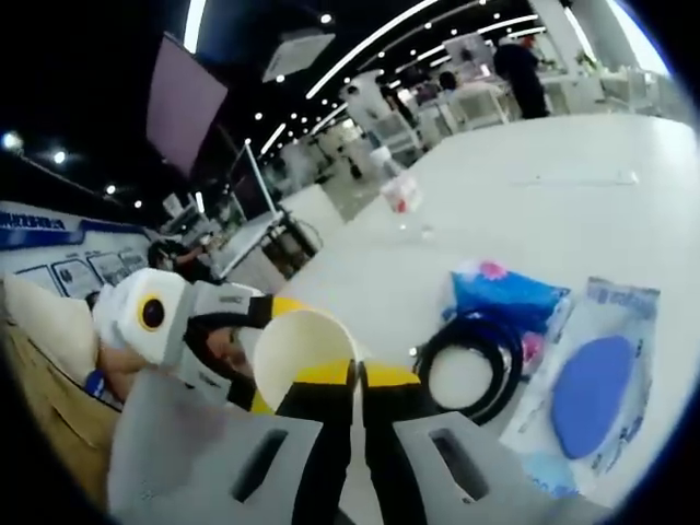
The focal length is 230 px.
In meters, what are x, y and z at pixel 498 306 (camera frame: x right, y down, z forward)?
(0.135, 0.046, 0.185)

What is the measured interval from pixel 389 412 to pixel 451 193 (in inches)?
20.60

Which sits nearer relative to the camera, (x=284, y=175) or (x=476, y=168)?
(x=476, y=168)

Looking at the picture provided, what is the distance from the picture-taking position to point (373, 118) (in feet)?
10.093

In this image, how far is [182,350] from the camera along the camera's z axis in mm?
141

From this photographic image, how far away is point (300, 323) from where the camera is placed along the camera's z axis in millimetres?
143

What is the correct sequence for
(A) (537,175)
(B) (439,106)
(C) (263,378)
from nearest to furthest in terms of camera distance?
(C) (263,378), (A) (537,175), (B) (439,106)

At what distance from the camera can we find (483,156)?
559 mm

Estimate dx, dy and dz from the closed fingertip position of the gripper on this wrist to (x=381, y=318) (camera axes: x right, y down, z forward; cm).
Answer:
(2.6, 2.9, 18.5)

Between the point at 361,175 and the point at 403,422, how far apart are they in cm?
529.7

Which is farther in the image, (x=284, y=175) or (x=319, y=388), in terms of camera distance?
(x=284, y=175)

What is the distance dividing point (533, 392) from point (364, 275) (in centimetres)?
33.8

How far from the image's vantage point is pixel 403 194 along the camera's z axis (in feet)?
1.201

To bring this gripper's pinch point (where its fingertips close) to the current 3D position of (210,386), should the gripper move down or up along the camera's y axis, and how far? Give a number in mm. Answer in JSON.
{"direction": "down", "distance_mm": 43}

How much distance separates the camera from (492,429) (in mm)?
125

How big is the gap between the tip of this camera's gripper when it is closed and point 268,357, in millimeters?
68

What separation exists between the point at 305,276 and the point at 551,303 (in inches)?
20.47

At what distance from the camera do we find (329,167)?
5.198 m

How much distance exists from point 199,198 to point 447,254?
4.539m

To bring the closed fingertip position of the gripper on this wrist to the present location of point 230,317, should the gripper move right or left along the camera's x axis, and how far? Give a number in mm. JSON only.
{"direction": "left", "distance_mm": 110}

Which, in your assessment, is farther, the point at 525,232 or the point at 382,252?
the point at 382,252

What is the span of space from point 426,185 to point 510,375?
56.5 cm

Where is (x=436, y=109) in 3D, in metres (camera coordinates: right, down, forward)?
(1.246, -2.238, 2.829)

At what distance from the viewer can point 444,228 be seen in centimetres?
40.1

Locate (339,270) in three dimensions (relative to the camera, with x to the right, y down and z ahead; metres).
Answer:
(-0.032, 0.027, 0.497)

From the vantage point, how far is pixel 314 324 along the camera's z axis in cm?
14.1

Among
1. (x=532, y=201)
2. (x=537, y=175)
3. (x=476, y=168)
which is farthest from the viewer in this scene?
(x=476, y=168)
